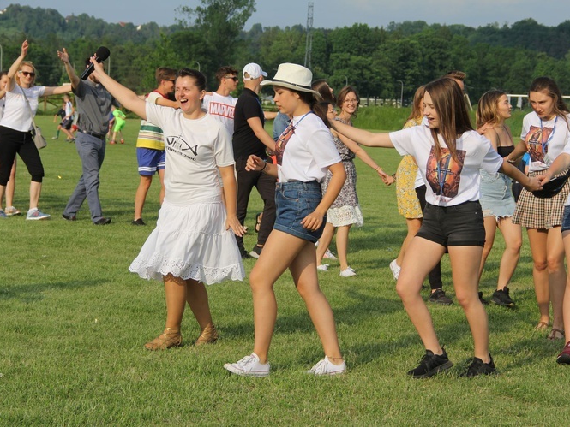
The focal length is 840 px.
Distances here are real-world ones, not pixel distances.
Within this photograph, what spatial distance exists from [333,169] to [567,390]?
6.78 ft

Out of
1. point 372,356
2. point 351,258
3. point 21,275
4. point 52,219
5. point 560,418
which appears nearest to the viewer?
point 560,418

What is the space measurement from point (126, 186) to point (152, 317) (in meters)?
11.6

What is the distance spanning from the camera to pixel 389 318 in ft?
24.1

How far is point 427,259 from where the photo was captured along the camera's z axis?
214 inches

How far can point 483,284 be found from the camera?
31.1 feet

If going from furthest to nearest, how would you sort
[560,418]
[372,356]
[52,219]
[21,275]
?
[52,219]
[21,275]
[372,356]
[560,418]

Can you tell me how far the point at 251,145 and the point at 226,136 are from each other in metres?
4.31

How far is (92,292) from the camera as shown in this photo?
7.90 m

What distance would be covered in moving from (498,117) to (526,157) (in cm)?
82

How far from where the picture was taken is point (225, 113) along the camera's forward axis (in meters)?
11.0

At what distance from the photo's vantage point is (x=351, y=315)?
7.46 m

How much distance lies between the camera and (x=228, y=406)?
4.77m

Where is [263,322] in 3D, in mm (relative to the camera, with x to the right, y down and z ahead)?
(-136, 693, 5342)

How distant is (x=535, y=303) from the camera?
8.42m

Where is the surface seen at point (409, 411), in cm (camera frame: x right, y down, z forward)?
(71, 113, 479)

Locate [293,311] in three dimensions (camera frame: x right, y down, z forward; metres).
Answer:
(0.08, 0.87, 7.46)

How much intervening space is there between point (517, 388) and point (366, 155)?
3.50m

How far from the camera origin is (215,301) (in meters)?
7.71

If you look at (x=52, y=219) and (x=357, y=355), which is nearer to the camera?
(x=357, y=355)

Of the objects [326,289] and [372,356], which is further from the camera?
[326,289]

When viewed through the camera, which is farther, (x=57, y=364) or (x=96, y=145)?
(x=96, y=145)

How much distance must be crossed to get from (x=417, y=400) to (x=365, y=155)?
12.1 ft
